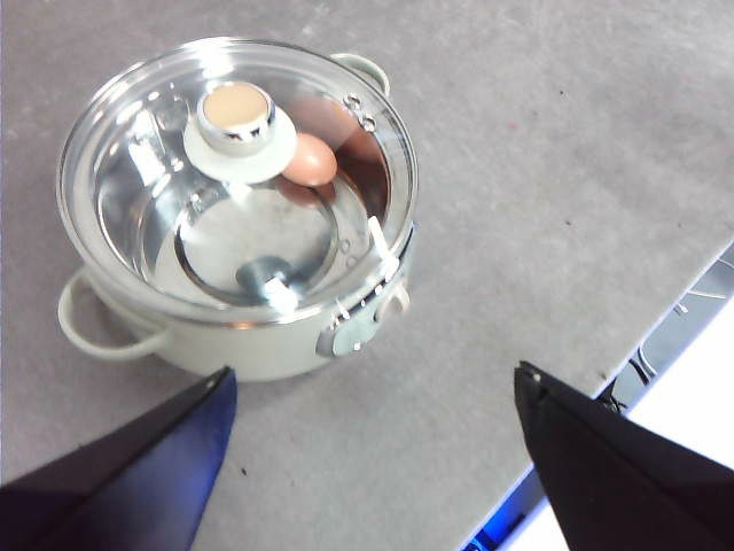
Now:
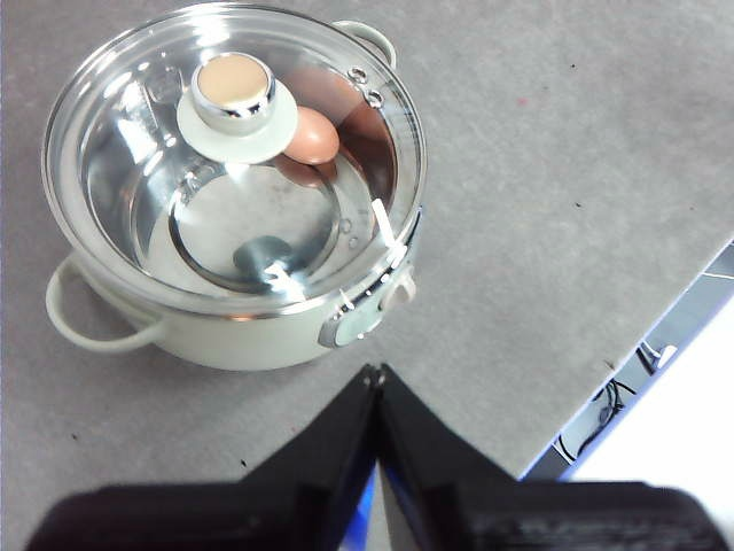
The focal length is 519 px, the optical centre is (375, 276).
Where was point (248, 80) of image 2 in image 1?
[249, 106]
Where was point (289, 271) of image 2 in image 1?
[287, 282]
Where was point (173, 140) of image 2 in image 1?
[180, 165]
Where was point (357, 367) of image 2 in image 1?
[355, 379]
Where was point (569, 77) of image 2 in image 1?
[558, 103]
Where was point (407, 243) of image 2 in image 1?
[400, 257]
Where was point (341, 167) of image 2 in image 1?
[339, 189]
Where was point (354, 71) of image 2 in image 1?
[350, 99]
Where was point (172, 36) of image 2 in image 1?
[180, 68]
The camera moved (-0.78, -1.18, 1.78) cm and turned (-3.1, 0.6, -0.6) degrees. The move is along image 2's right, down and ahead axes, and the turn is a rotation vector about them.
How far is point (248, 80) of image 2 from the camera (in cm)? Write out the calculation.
Match in image 1: (249, 106)
Lens distortion: small
Without the rotation = (249, 106) rotated by (3.1, -0.6, 0.6) degrees = (243, 72)
Disparity in y = 72 - 80 = -8 px, too small to triangulate
Depth ≈ 29.1 cm
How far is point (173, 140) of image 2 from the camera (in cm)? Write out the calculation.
Match in image 1: (180, 165)
Lens distortion: small
Without the rotation = (180, 165) rotated by (3.1, -0.6, 0.6) degrees = (172, 133)
Disparity in y = 133 - 140 = -7 px, too small to triangulate
Depth ≈ 40.3 cm
